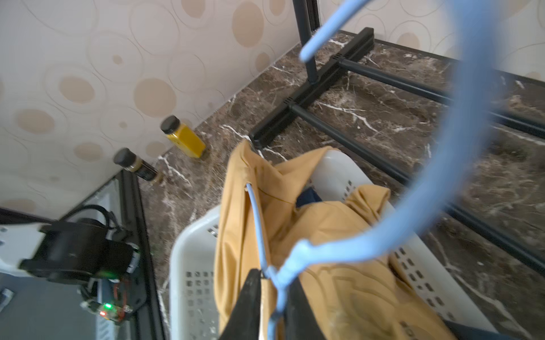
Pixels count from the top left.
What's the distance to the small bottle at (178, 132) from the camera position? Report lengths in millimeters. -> 432
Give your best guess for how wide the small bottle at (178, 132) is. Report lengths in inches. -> 1.9
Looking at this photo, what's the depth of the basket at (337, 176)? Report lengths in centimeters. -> 25.2
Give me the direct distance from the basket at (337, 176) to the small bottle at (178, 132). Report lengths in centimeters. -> 35.9
